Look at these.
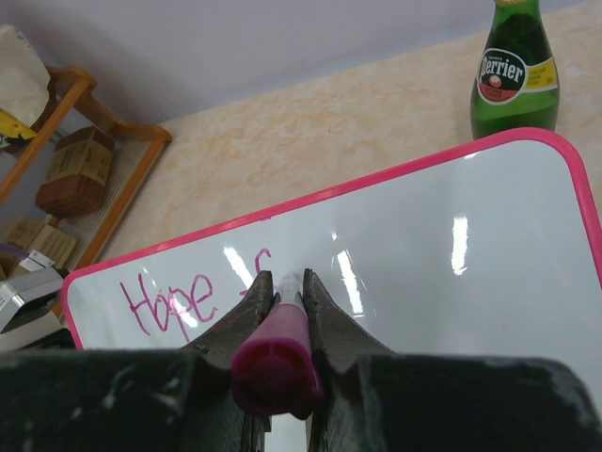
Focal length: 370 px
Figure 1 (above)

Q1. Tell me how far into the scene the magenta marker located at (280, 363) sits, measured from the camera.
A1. about 65 millimeters

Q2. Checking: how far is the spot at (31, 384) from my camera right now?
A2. about 35 millimeters

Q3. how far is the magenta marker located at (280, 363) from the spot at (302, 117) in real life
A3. about 515 millimeters

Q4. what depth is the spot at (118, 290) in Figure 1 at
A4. about 260 millimeters

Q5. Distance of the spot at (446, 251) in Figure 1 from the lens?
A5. about 185 millimeters

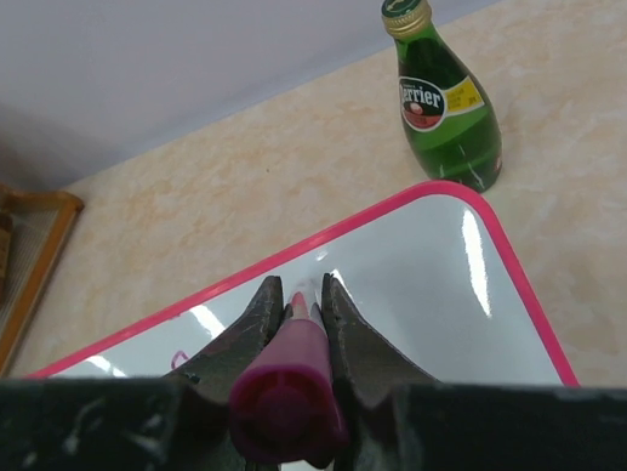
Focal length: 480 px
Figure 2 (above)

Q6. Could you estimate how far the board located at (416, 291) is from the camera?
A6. about 202 millimeters

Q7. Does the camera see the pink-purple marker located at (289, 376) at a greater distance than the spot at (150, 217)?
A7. no

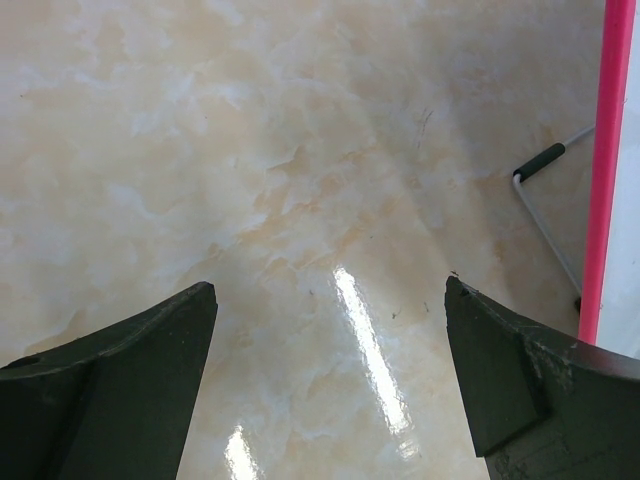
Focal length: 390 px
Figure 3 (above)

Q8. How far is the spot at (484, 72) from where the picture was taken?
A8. about 294 millimeters

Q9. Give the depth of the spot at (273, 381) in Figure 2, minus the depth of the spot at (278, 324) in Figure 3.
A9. -145 millimeters

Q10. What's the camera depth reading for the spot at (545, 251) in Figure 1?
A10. about 174 millimeters

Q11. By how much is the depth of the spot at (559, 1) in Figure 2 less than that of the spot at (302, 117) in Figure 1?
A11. 86 millimeters

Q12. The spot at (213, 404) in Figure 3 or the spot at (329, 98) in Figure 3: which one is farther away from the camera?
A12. the spot at (329, 98) in Figure 3

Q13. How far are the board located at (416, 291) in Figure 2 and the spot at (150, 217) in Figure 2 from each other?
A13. about 479 millimeters

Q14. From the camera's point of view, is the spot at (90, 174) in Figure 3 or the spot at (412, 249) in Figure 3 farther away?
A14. the spot at (412, 249) in Figure 3

